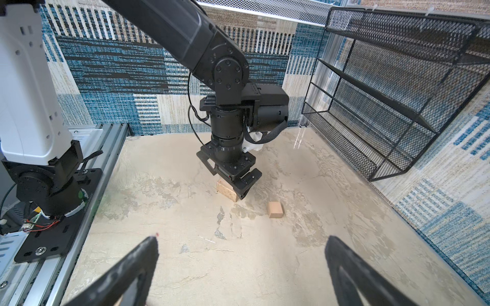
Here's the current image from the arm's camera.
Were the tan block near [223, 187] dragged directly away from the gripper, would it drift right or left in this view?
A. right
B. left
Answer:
B
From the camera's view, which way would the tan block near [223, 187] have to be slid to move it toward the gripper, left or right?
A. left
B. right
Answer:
B
